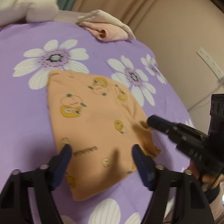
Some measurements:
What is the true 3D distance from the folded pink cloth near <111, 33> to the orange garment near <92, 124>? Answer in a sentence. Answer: The real-world distance between the folded pink cloth near <111, 33> and the orange garment near <92, 124> is approximately 0.422 meters.
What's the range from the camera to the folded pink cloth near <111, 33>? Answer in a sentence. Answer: The distance between the camera and the folded pink cloth near <111, 33> comes out to 0.377 meters.
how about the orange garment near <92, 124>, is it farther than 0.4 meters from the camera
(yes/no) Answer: No.
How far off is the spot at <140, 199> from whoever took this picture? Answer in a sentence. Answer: In camera coordinates, the spot at <140, 199> has a depth of 0.149 meters.
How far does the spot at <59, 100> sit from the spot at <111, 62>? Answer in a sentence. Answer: distance from the spot at <111, 62> to the spot at <59, 100> is roughly 0.279 meters
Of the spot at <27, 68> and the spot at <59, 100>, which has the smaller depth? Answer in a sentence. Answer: Between the spot at <27, 68> and the spot at <59, 100>, the one that comes first in depth is the spot at <59, 100>.
